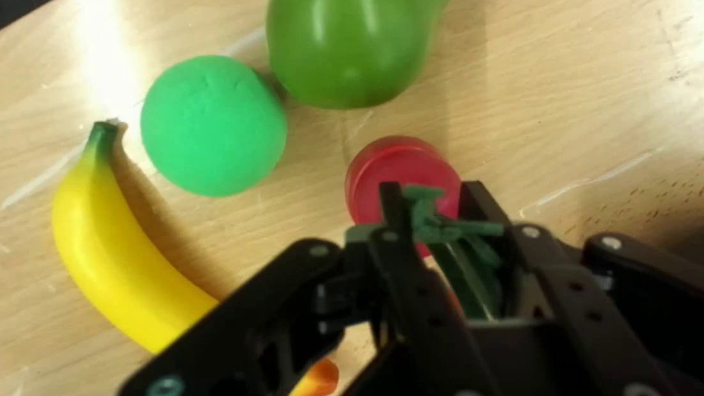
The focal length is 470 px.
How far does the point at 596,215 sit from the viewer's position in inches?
9.24

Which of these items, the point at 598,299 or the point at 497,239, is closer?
the point at 598,299

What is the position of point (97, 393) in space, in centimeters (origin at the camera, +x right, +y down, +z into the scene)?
(-15.6, 12.0, 29.1)

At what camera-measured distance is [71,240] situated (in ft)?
0.75

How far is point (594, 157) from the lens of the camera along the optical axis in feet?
0.75

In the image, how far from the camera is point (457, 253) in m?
0.14

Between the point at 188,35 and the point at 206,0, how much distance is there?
0.063ft

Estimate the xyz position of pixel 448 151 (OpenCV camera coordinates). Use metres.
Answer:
(0.049, -0.024, 0.236)

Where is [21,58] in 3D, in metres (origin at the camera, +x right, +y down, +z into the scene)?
(-0.171, -0.073, 0.250)

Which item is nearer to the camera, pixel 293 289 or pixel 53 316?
pixel 293 289

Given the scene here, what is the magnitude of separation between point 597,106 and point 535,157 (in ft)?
0.12

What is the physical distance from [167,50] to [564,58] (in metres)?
0.20

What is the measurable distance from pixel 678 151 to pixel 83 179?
290 mm

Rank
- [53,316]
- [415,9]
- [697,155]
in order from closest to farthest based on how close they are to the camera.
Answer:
[415,9] < [697,155] < [53,316]

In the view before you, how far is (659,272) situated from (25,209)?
0.30 m

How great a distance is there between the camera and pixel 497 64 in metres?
0.22

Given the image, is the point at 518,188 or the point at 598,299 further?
the point at 518,188

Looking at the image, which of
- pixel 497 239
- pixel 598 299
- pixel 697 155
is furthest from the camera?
pixel 697 155

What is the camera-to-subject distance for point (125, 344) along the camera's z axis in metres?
0.28

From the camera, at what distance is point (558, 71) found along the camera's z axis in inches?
8.72

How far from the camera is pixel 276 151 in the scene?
207 millimetres

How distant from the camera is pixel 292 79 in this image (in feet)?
0.60

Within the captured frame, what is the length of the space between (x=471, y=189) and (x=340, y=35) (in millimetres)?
71
